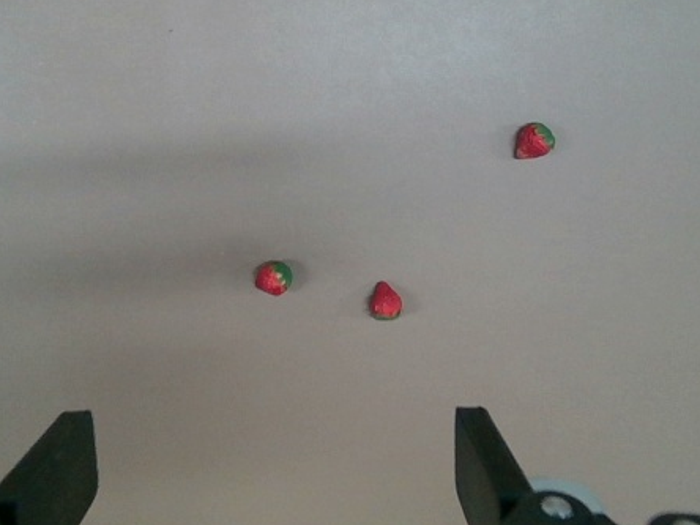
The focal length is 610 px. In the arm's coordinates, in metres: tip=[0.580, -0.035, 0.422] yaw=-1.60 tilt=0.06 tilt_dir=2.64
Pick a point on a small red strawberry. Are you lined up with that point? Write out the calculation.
Small red strawberry: at (383, 305)
Spot straight below the gripper: (312, 182)
Error right in the image ≈ 0.065 m
Error up in the image ≈ -0.115 m
Image right, in the arm's axes = (cos(yaw), sin(yaw)) = (cos(-1.60), sin(-1.60)) = (-0.029, -1.000)
Image up, in the arm's axes = (-sin(yaw), cos(yaw)) = (1.000, -0.029)
Move = error right * image right + error up * image up = 0.065 * (-0.029, -1.000) + (-0.115) * (1.000, -0.029) = (-0.117, -0.062) m
Goal = tip + move = (0.580, -0.035) + (-0.117, -0.062) = (0.463, -0.097) m
Distance to move = sqrt((-0.117)^2 + (-0.062)^2) = 0.132 m
Lined up (within 0.02 m)? 0.132 >= 0.02, so no
